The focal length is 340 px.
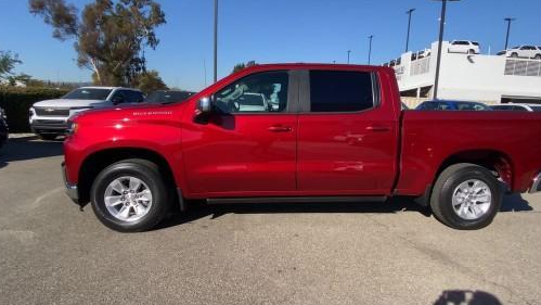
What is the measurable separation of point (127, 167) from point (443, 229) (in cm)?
372

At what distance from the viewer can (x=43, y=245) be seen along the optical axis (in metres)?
3.59

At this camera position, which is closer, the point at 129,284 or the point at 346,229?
the point at 129,284

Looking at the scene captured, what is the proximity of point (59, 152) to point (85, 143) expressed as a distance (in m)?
6.07

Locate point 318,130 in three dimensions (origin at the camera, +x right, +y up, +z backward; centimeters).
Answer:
(53, 24, -368)

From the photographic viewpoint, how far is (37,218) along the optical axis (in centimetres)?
432

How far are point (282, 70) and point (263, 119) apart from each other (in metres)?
0.64

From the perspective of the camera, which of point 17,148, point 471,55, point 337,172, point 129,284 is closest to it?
point 129,284

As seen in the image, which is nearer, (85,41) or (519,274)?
(519,274)

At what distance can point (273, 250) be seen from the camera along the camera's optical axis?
11.4 feet

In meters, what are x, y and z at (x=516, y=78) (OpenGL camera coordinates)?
(24.22, 7.24, -31.89)

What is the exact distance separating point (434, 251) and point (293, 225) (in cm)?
155

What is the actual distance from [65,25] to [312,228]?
117ft

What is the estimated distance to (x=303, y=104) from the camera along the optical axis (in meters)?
3.74

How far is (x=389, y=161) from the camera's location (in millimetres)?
3777

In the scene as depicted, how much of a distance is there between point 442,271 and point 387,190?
3.60 ft

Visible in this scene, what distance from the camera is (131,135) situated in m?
3.70

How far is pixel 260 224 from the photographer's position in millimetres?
4104

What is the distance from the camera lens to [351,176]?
380cm

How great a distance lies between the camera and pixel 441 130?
3763mm

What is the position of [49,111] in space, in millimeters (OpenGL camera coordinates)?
(-6271, 1182, -9904)

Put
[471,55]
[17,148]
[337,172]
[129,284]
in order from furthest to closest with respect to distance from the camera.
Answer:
[471,55]
[17,148]
[337,172]
[129,284]

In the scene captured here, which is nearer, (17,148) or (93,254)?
(93,254)
